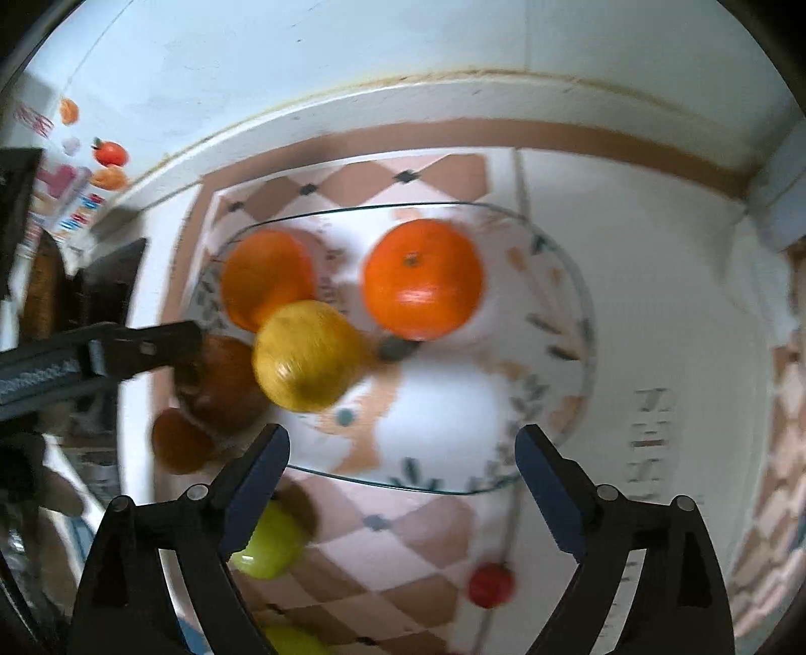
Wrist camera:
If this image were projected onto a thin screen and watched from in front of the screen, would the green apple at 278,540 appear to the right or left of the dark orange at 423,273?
Left
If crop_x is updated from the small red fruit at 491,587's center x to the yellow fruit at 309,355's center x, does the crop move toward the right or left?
Left
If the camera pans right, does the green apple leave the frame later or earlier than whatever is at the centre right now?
Earlier
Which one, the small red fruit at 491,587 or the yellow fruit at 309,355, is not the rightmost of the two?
The yellow fruit
